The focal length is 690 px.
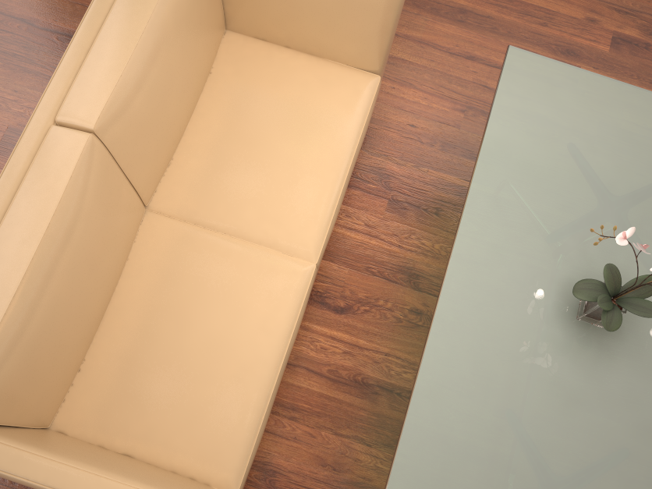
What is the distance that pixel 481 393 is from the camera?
6.46 ft

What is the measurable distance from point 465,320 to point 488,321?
7 centimetres

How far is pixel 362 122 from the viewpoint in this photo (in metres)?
2.44

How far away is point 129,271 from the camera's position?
2.17m

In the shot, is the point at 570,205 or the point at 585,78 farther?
the point at 585,78

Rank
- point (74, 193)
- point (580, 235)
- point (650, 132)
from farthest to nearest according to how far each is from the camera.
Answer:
point (650, 132) → point (580, 235) → point (74, 193)

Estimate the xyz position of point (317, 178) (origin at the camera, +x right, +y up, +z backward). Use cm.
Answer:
(-3, 22, -232)

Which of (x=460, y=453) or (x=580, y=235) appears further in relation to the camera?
(x=580, y=235)

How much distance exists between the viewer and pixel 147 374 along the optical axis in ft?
6.71

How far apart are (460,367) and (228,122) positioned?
113 centimetres

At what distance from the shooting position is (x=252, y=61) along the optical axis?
249cm

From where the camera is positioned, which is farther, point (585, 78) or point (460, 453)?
point (585, 78)

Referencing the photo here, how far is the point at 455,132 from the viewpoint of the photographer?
2933 millimetres

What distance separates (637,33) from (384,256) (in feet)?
5.36

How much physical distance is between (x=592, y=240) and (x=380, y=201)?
88 centimetres

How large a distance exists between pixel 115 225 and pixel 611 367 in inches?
60.2

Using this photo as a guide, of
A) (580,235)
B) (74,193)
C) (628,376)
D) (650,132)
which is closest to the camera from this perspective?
(74,193)

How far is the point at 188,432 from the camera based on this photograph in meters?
1.99

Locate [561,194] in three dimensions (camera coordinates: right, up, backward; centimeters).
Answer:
(75, 16, -223)

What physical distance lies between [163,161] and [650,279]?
152cm

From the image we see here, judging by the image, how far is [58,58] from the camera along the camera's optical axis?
289cm

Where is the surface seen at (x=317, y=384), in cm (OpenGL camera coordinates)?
(-3, -51, -250)

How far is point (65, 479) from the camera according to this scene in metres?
1.57
